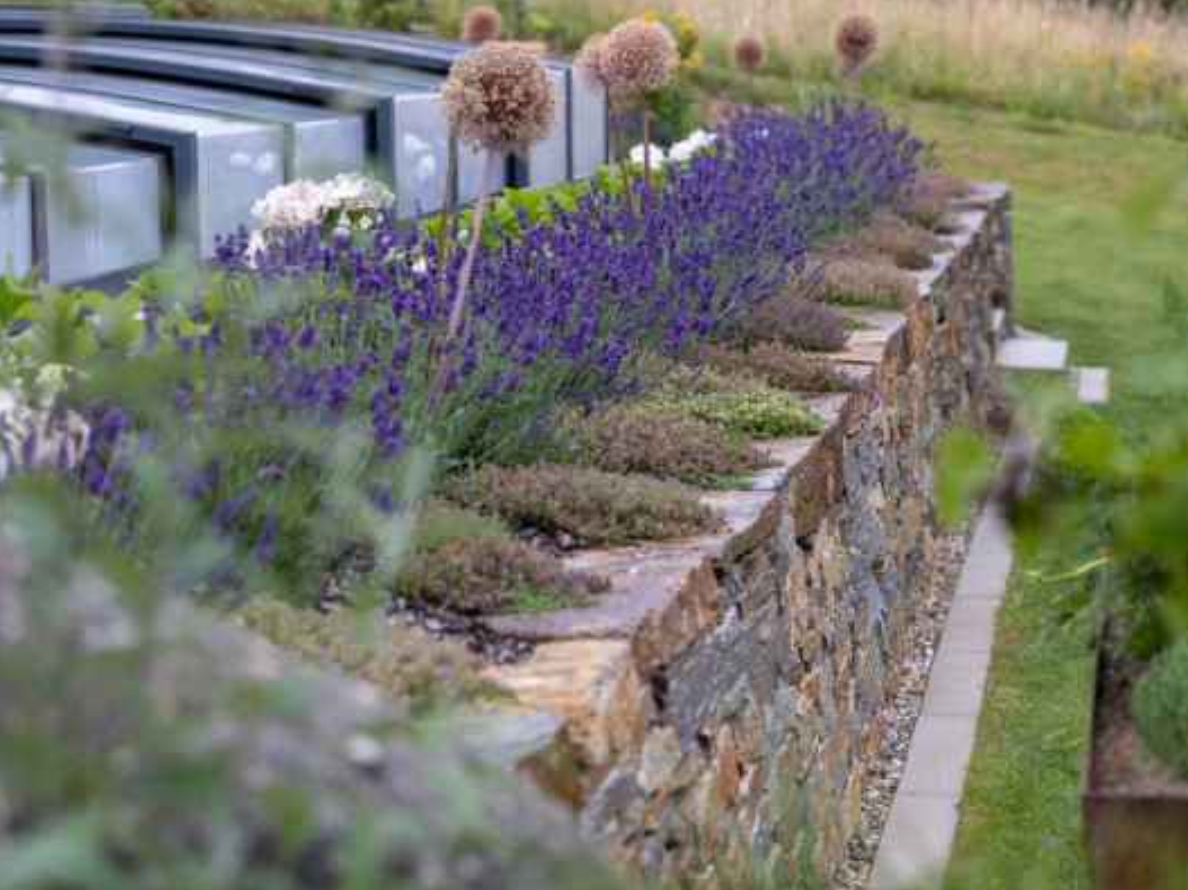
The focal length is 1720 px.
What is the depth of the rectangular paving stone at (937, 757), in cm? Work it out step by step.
Edges: (949, 716), (928, 795)
Physical size ≈ 23.9 cm
Apparent size = √((949 − 928)² + (795 − 716)²) = 82 px
Distance = focal length × physical size / apparent size = 1720 × 23.9 / 82 = 501.3 cm
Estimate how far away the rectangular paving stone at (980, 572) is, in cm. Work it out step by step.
Edges: (954, 597), (1010, 551)
Physical size ≈ 28.8 cm
Apparent size = √((1010 − 954)² + (597 − 551)²) = 72 px
Distance = focal length × physical size / apparent size = 1720 × 28.8 / 72 = 688.0 cm
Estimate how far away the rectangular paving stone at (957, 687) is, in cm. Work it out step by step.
Edges: (927, 684), (985, 684)
Physical size ≈ 19.0 cm
Apparent size = 985 − 927 = 58 px
Distance = focal length × physical size / apparent size = 1720 × 19.0 / 58 = 563.4 cm
